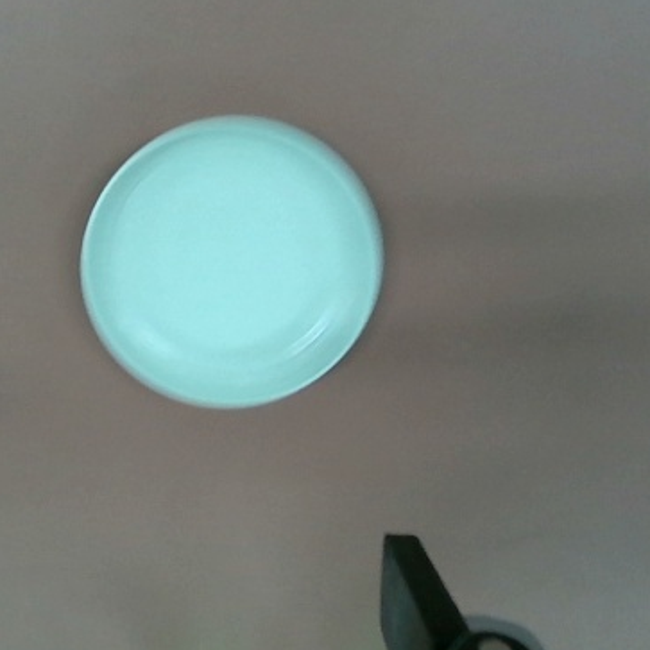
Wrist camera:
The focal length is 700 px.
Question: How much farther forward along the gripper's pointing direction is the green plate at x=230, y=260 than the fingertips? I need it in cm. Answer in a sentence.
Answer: The approach depth from the fingertips to the green plate at x=230, y=260 is about 32.4 centimeters.

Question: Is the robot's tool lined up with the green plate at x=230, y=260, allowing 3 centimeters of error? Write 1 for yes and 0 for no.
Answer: 0

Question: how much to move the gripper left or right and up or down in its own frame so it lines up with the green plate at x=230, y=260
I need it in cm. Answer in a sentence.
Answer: Aligning the claw with the green plate at x=230, y=260 in the gripper's frame takes 1.4 centimeters right and 4.7 centimeters up.

